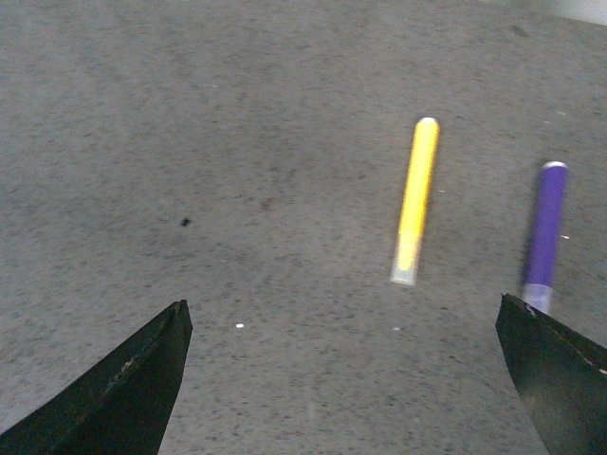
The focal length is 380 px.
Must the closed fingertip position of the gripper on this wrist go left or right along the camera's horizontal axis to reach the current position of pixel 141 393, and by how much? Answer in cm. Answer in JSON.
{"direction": "left", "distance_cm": 4.0}

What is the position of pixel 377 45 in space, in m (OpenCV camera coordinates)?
(0.056, -0.143, 0.285)

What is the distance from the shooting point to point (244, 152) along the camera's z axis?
26.4 cm

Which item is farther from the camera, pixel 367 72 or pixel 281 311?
pixel 367 72

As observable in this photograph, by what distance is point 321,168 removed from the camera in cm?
26.2

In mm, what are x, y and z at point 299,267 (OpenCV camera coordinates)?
(-3, 22, 247)

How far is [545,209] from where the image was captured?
0.842ft

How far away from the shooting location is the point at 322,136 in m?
0.27

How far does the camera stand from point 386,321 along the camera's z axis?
240 mm

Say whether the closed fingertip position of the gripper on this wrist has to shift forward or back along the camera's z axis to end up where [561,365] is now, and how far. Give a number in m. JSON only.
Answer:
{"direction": "back", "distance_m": 0.025}

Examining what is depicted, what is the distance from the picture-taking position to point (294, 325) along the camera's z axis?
0.24 meters

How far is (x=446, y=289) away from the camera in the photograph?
0.804 ft

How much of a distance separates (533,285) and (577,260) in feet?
0.12

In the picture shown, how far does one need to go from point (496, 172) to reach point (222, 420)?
0.24 meters

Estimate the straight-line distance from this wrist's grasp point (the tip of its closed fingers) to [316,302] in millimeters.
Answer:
142

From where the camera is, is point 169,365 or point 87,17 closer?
point 169,365

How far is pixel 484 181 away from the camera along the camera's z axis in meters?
0.26

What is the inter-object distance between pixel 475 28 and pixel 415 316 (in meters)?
0.23

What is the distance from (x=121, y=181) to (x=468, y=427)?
273 mm

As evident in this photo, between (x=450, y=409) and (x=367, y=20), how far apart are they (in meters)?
0.28

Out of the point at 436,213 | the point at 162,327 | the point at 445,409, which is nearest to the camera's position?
the point at 162,327

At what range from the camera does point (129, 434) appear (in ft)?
0.23

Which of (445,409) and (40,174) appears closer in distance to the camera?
(445,409)

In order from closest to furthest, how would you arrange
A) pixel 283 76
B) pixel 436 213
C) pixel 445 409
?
pixel 445 409, pixel 436 213, pixel 283 76

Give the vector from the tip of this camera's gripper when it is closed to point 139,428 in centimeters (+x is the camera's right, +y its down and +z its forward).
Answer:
(-4.1, 1.7, -2.8)

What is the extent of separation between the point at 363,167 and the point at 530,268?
13.0 cm

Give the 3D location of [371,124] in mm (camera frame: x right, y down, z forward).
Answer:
(49, -78, 270)
